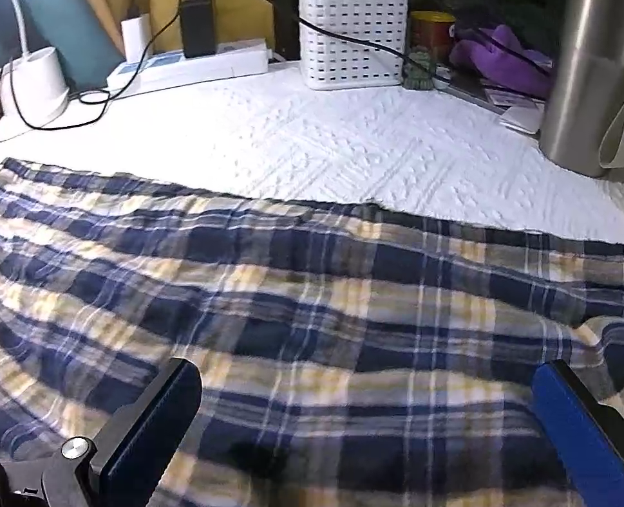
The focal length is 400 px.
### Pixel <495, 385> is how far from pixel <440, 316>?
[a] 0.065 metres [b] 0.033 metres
b

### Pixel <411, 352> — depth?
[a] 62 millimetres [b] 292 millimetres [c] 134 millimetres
c

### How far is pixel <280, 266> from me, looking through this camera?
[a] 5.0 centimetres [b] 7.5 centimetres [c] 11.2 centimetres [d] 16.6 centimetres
d

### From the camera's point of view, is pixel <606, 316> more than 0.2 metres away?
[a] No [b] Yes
a

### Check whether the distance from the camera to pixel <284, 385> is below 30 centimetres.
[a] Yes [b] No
a

